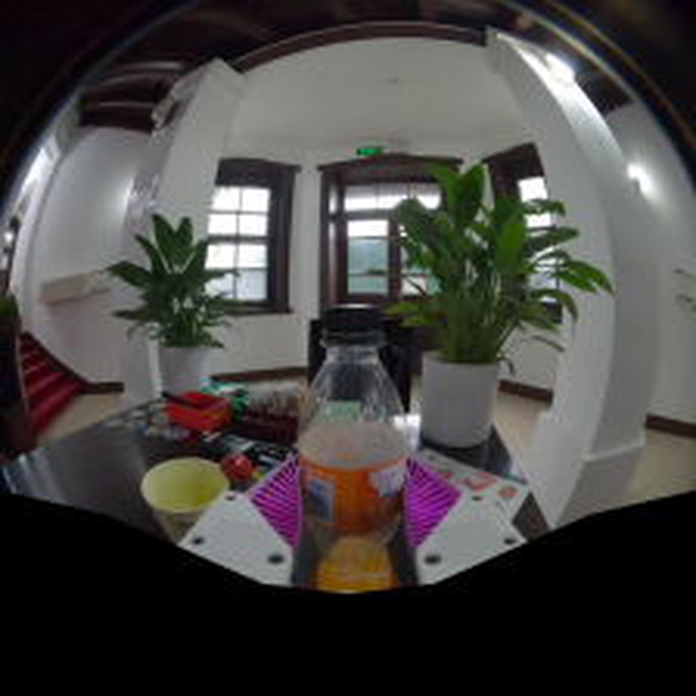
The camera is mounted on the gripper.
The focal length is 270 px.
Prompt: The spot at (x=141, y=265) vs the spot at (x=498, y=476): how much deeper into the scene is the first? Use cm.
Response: 72.6

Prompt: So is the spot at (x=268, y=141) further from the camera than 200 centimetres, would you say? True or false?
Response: True

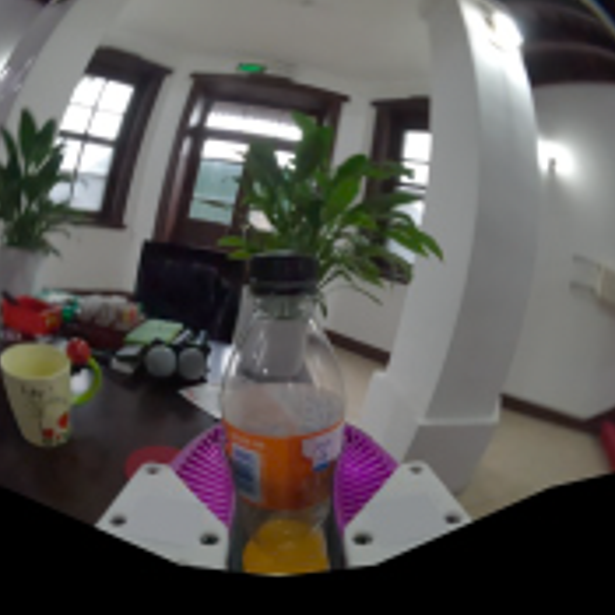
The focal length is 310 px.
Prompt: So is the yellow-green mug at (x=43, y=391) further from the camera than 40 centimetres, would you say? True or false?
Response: False

